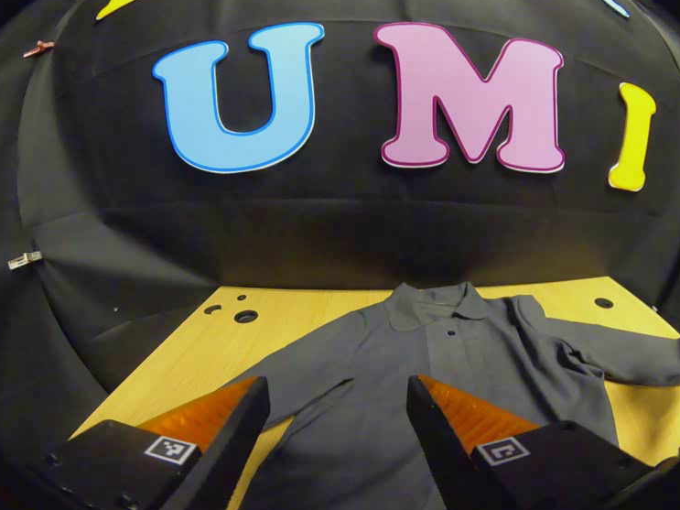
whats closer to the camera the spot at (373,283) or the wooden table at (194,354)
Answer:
the wooden table at (194,354)
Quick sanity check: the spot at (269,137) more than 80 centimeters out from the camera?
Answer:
no
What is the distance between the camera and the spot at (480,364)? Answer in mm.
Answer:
365 millimeters
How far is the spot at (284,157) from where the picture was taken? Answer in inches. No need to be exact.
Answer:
19 inches
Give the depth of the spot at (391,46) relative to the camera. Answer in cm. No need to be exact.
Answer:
36 centimeters
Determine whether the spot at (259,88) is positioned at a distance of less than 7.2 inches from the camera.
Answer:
no
